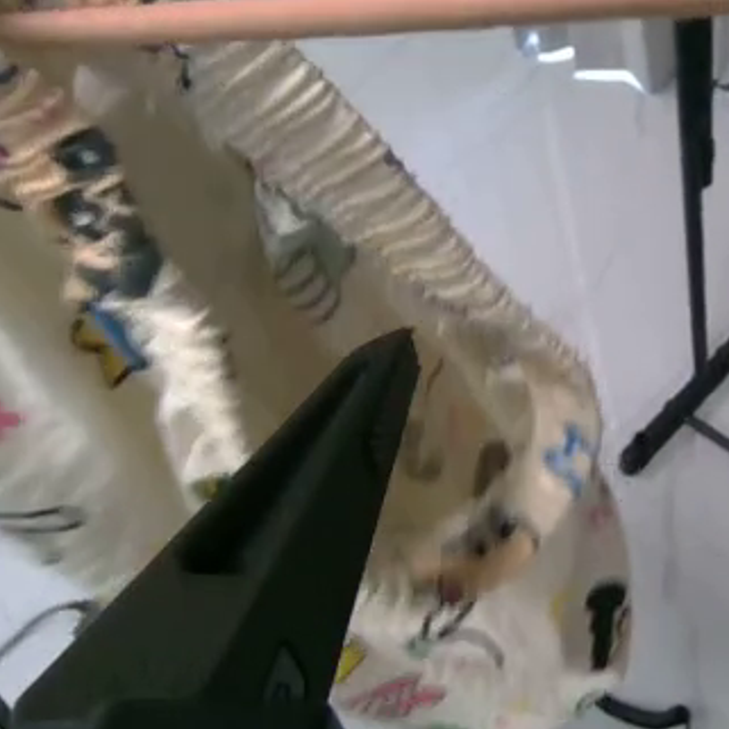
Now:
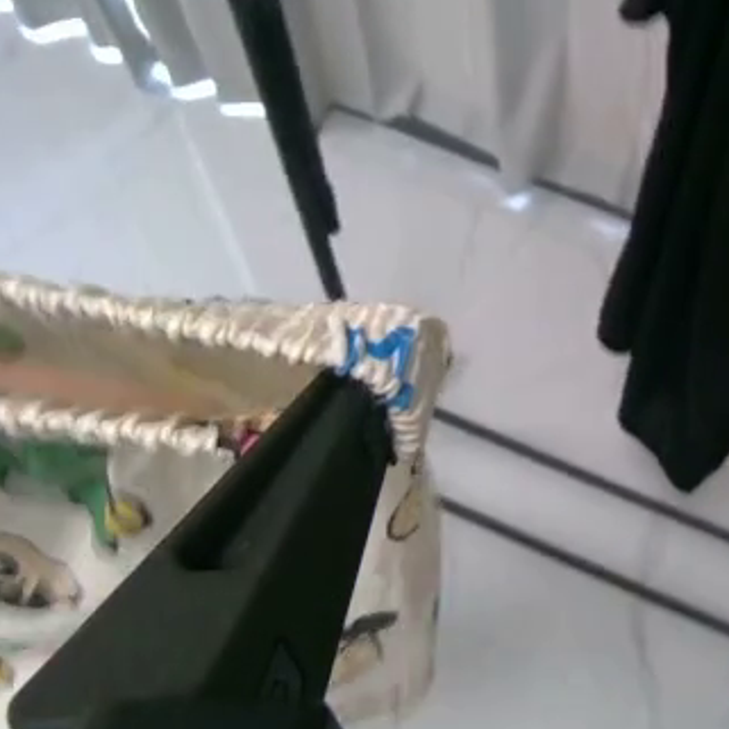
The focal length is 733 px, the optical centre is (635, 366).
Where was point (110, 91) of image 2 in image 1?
[490, 58]
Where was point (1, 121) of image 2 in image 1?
[411, 83]
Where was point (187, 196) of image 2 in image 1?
[547, 151]
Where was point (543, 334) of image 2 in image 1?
out of view
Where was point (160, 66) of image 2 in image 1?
[534, 35]
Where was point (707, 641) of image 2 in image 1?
out of view
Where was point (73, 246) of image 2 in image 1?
[457, 190]
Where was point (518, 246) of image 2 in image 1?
out of view
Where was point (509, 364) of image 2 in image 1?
out of view
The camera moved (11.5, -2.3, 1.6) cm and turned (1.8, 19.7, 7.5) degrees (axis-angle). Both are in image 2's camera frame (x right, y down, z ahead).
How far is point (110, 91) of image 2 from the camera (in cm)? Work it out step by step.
Match in image 1: (490, 58)
Lens distortion: too large to triangulate
Depth by eye ~ 168.1 cm
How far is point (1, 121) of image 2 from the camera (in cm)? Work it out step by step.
Match in image 1: (411, 83)
Lens distortion: too large to triangulate
Depth by eye ~ 158.0 cm
